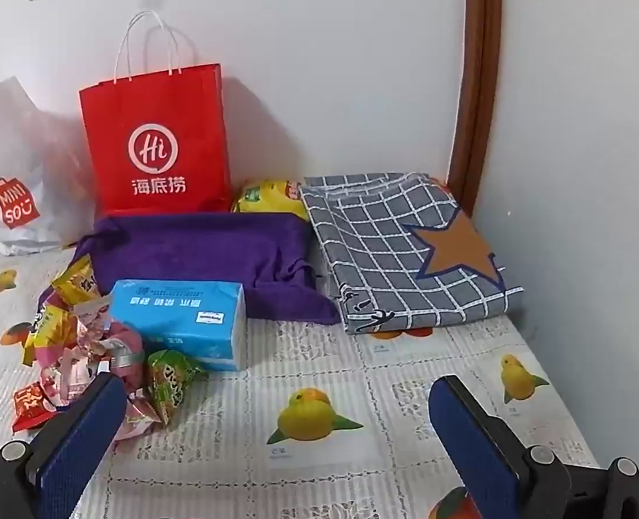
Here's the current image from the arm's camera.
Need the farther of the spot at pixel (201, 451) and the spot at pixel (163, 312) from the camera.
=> The spot at pixel (163, 312).
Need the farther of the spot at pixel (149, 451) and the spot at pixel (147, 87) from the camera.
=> The spot at pixel (147, 87).
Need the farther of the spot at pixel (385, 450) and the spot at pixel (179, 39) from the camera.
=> The spot at pixel (179, 39).
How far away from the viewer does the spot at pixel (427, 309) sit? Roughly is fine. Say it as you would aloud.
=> Four hundred ten millimetres.
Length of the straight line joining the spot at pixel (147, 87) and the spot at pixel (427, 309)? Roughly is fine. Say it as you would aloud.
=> Four hundred ninety-four millimetres.
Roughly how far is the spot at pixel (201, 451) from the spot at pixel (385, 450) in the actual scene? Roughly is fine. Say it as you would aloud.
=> One hundred sixty-one millimetres.
